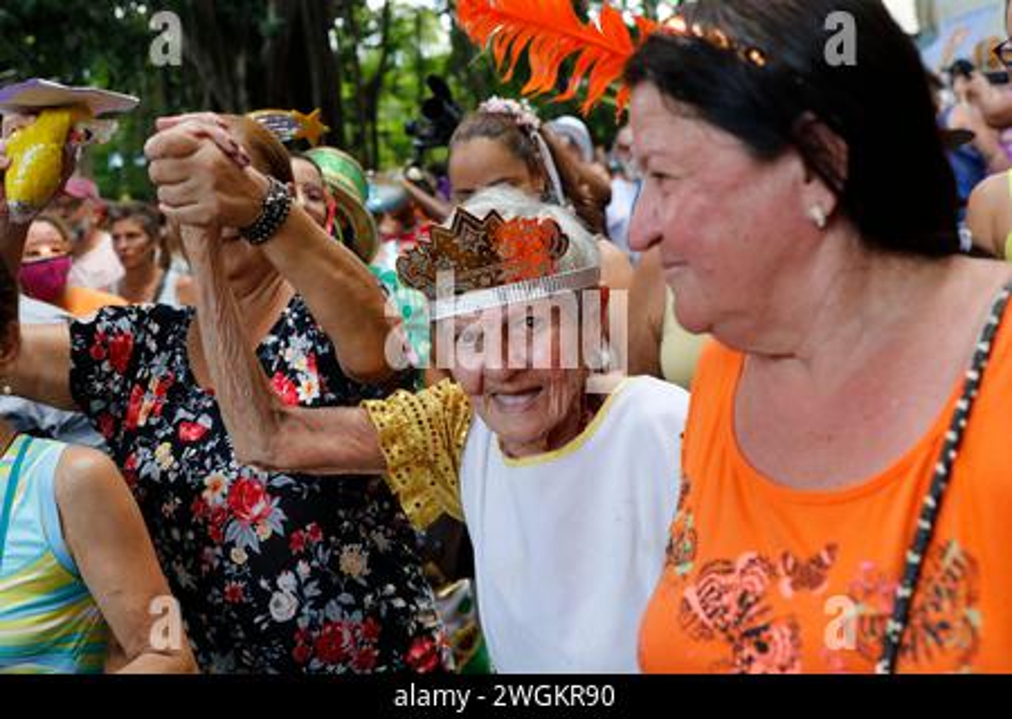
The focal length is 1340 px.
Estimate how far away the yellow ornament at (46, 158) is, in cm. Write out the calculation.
Edges: (57, 107), (15, 221)
Actual size ≈ 23.3 cm
Apparent size = √((57 - 15)² + (221 - 107)²) = 121 px
Depth = focal length × actual size / apparent size = 1340 × 23.3 / 121 = 258.0 cm
